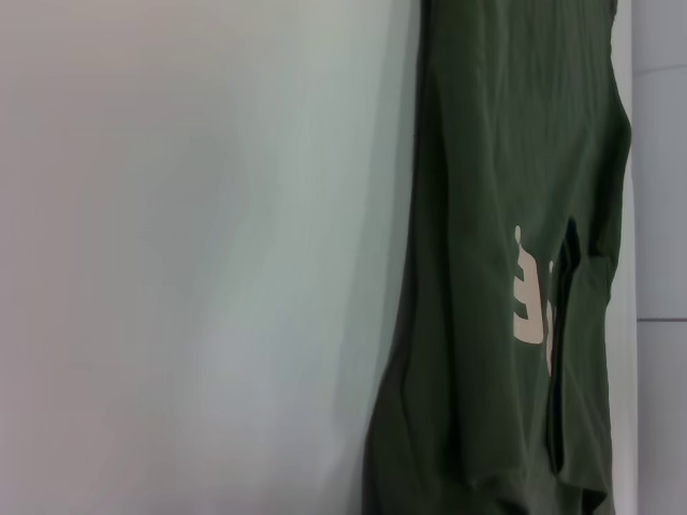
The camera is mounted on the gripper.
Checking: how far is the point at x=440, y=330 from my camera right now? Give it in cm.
Roughly 20.3 centimetres
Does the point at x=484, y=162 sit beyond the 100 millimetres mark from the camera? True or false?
True
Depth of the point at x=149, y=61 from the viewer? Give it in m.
Roughly 0.122 metres
